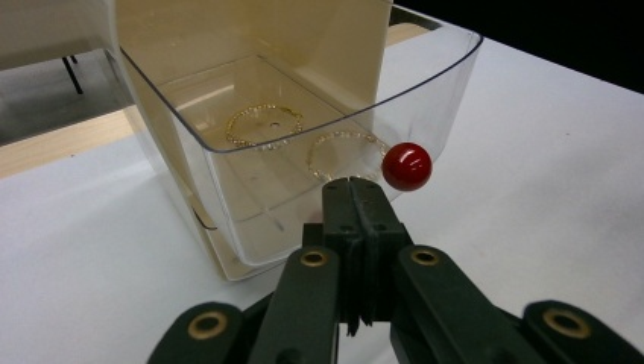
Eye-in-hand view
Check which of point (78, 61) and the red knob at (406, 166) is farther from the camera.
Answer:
point (78, 61)
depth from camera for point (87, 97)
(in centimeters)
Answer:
about 161.4 cm
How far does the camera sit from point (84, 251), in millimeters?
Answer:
about 251 mm
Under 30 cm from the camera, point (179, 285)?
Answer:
yep
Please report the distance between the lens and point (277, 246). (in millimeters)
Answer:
about 120 mm
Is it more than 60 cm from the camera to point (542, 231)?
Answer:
nope
